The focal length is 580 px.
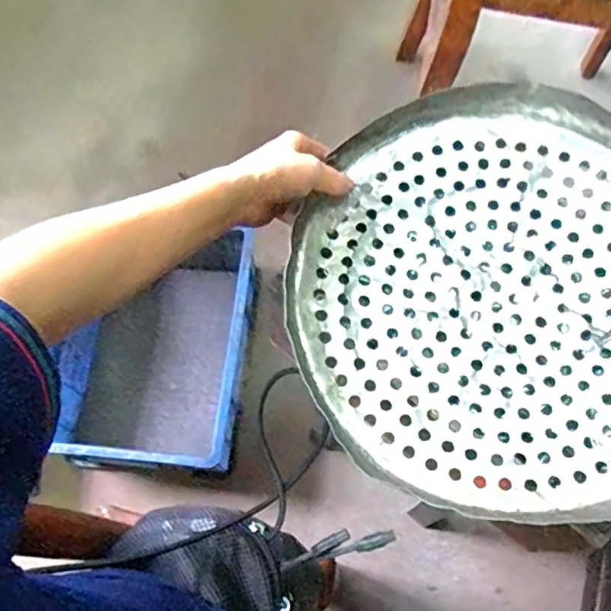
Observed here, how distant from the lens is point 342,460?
996mm

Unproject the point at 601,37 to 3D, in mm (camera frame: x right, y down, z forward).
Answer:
(587, -517, 1280)

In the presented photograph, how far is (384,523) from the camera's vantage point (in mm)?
956

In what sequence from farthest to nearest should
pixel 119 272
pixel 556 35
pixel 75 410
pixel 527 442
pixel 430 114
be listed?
pixel 556 35 → pixel 75 410 → pixel 430 114 → pixel 527 442 → pixel 119 272

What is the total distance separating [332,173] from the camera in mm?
515

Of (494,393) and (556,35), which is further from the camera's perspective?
(556,35)

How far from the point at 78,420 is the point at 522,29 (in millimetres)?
1139

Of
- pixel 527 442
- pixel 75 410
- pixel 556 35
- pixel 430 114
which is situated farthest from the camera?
pixel 556 35

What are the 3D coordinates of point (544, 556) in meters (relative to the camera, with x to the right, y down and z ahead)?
(0.387, 0.410, 0.897)

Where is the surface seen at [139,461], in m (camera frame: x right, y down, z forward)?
(-0.246, 0.232, 0.827)

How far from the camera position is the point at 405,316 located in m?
0.52

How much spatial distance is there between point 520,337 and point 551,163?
0.17 meters

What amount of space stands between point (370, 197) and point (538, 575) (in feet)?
2.29

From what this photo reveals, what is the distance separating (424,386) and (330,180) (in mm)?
191

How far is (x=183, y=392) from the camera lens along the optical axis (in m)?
1.05

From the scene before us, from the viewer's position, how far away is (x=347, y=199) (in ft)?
1.83

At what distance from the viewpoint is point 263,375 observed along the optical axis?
3.262ft

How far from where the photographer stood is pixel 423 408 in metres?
0.48

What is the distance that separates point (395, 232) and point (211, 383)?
23.52 inches

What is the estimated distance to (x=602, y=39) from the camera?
127.8cm

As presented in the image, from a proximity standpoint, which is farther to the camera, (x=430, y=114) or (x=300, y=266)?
(x=430, y=114)

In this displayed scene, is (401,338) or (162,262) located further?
(401,338)

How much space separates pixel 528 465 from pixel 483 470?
0.121ft
